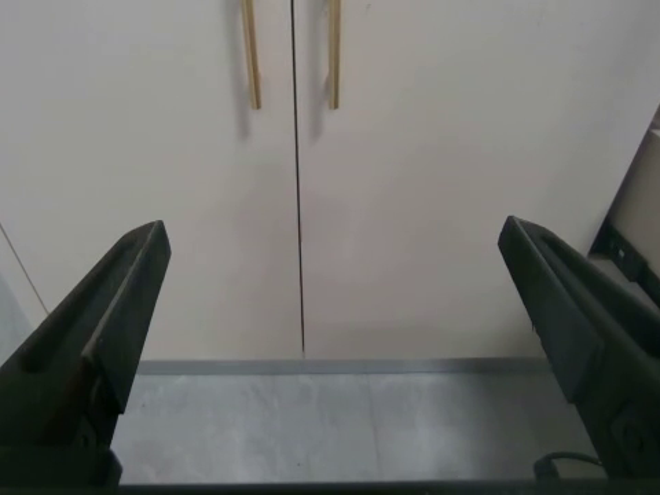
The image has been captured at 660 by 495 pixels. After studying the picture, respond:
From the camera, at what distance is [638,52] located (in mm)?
469

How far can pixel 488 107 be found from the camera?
1.631ft

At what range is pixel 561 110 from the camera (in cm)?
50.3

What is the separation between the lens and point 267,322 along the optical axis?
0.696 meters

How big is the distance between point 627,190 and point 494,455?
0.453 m

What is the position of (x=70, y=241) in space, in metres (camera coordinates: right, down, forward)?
(-0.346, -0.008, 0.576)

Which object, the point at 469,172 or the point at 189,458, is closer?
the point at 469,172

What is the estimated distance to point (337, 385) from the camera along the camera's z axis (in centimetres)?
82.1

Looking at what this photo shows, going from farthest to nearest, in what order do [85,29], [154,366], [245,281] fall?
[154,366], [245,281], [85,29]

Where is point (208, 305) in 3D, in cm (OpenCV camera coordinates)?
(-18.3, 8.8, 66.4)

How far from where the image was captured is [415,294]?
670mm

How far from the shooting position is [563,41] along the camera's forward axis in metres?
0.458

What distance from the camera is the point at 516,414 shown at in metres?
0.790

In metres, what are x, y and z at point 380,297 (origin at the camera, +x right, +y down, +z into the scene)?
(0.074, 0.075, 0.672)

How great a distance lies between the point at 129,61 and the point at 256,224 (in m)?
0.236

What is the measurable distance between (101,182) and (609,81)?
1.908ft

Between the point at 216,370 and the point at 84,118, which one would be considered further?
the point at 216,370

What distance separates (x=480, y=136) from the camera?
0.517m

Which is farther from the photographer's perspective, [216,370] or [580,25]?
[216,370]

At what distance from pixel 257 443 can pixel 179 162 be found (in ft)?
1.591

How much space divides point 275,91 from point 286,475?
0.575 m

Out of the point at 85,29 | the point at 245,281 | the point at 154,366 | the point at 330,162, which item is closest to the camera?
the point at 85,29

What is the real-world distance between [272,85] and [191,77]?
85 mm
